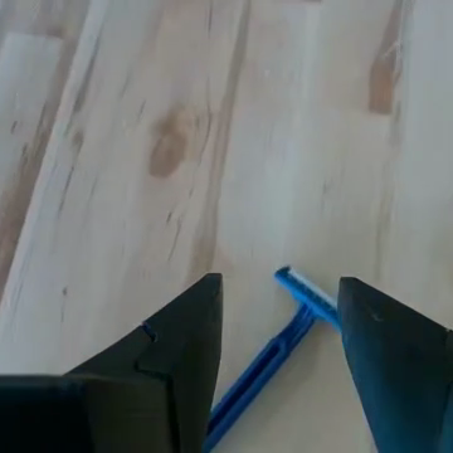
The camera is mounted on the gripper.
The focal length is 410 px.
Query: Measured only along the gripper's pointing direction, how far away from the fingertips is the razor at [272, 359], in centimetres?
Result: 5.3 centimetres ahead.
